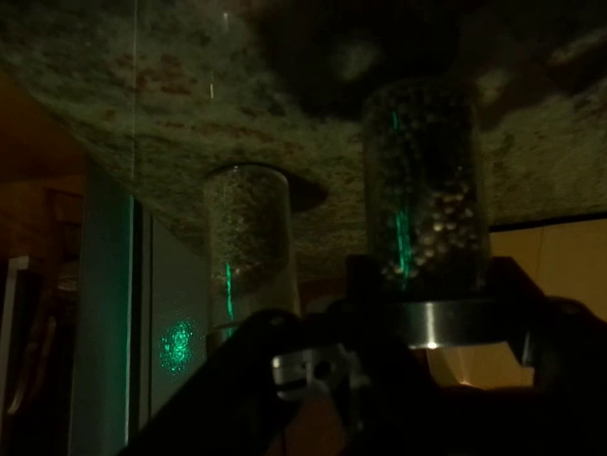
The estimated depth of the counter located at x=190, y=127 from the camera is 193 millimeters.
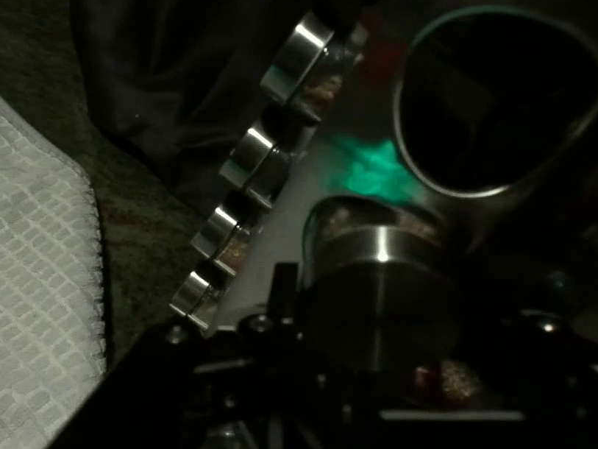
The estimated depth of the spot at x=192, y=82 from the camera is 572 millimeters.
